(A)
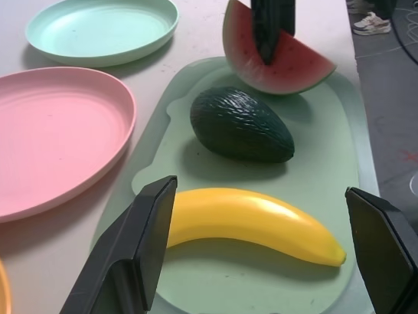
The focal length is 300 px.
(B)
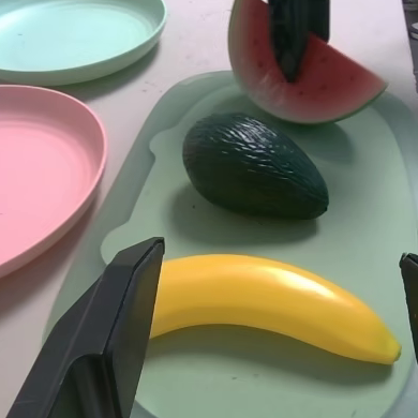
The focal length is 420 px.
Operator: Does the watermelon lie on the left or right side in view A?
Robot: right
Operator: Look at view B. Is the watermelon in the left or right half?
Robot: right
